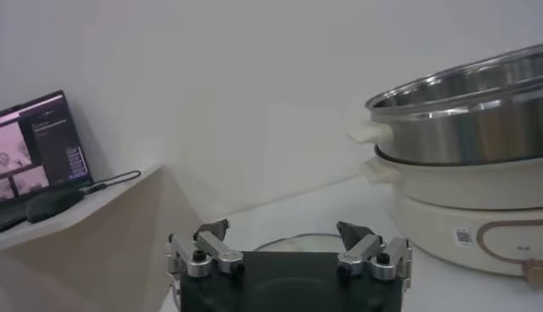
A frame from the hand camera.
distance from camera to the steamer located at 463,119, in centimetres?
28.0 cm
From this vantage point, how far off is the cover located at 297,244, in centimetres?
53.1 cm
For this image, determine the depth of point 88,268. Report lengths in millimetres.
836 mm
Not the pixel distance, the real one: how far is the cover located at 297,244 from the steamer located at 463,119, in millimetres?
356 mm
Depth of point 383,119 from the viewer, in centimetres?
36.6 cm
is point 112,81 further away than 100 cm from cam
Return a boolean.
false
